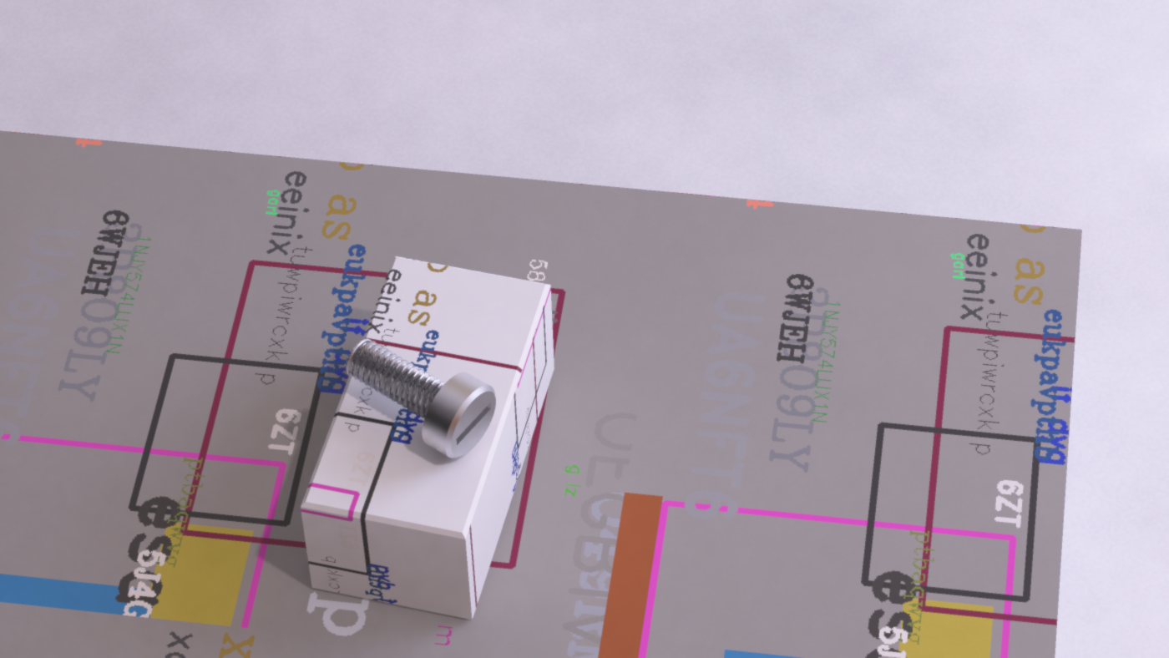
Input: I need to know which of the box at x=404, y=488 and the spot at pixel x=1108, y=296 is farther from the camera. Answer in a sentence.
Output: The spot at pixel x=1108, y=296 is farther.
Input: How far off is the box at x=404, y=488 from the bolt at x=429, y=398 in cm? Tell me briefly.
Output: Looks like 1.7 centimetres.
Input: What distance is the bolt at x=429, y=398 from the camera at in cm? Answer in a sentence.
Output: The camera is 63.6 centimetres from the bolt at x=429, y=398.
Input: What's the depth to the spot at pixel x=88, y=222 in cm? Tell me briefly.
Output: Around 71.5 centimetres.
Input: the depth at the spot at pixel x=503, y=564 in cm? Tell me briefly.
Output: Looks like 65.9 centimetres.
Input: How far is the spot at pixel x=1055, y=305 from where the picture was taken in cm? Answer in a sentence.
Output: The depth is 69.6 centimetres.
